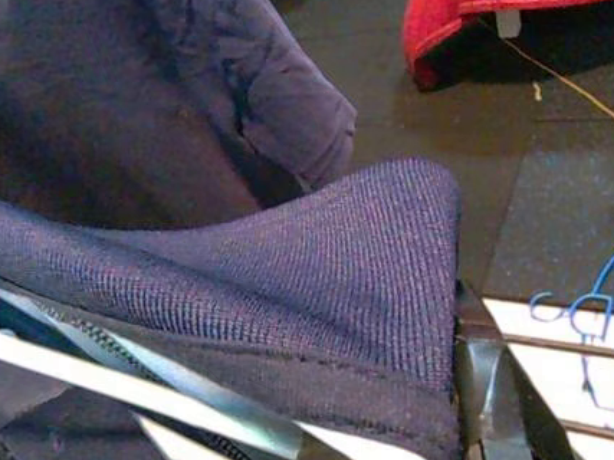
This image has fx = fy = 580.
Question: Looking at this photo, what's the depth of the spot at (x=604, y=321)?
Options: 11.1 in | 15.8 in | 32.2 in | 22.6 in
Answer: 32.2 in

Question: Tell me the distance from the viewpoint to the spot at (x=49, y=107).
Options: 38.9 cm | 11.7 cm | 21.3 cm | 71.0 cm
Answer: 38.9 cm

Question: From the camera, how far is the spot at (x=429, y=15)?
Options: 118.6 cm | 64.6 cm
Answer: 118.6 cm

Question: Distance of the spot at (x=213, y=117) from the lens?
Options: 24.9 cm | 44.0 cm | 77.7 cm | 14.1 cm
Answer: 44.0 cm

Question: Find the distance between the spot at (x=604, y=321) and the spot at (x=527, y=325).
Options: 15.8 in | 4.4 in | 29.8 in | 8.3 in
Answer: 4.4 in

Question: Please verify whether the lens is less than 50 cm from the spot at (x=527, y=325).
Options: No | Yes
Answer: No

